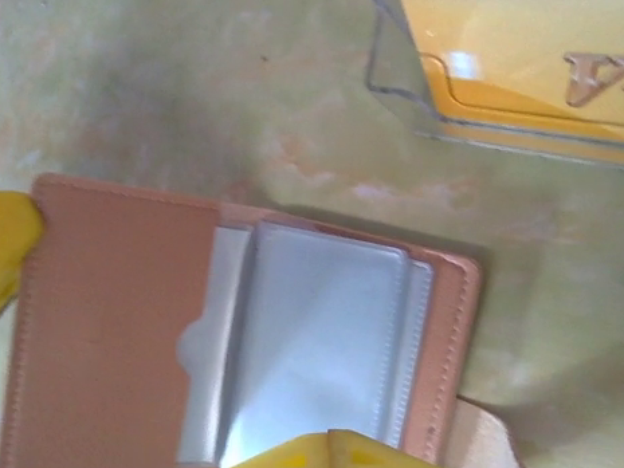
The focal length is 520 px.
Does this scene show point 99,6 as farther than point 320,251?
Yes

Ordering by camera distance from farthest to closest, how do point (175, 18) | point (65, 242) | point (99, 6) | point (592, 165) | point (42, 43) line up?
1. point (42, 43)
2. point (99, 6)
3. point (175, 18)
4. point (65, 242)
5. point (592, 165)

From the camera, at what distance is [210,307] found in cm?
18.2

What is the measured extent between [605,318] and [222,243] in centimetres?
11.9

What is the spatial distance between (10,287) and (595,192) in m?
0.177

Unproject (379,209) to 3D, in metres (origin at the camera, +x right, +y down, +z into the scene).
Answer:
(0.022, -0.008, 0.169)

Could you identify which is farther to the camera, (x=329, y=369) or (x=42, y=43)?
(x=42, y=43)

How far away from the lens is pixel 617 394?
127 millimetres

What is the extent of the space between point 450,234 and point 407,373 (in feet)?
0.145

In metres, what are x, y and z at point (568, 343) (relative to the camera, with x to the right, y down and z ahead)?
(0.067, 0.029, 0.134)

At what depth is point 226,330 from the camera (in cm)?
18.4

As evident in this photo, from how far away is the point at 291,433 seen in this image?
0.572 feet

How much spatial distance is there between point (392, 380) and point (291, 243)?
5.5 centimetres

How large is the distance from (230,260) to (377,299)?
5.4 centimetres

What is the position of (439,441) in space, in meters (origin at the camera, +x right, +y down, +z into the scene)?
(0.038, 0.062, 0.152)

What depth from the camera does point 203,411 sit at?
185mm

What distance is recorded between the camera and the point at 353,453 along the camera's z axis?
0.080m

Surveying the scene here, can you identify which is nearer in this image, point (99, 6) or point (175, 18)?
point (175, 18)

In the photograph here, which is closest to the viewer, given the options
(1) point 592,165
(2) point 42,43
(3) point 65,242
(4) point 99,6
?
(1) point 592,165

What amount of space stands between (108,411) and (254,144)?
109 mm

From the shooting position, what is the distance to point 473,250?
150mm

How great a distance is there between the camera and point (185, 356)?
0.594 feet

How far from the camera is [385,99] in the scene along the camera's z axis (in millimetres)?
170
